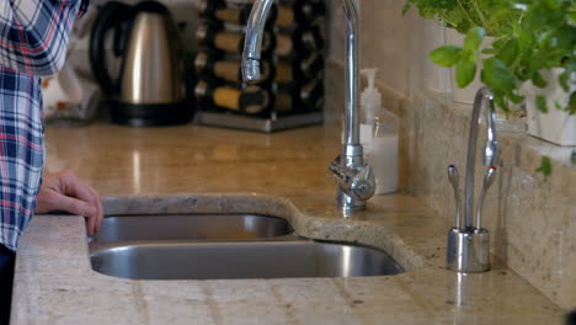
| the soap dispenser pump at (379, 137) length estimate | 0.19m. |
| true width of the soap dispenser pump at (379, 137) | 0.06m. |
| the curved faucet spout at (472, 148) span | 0.16m. |
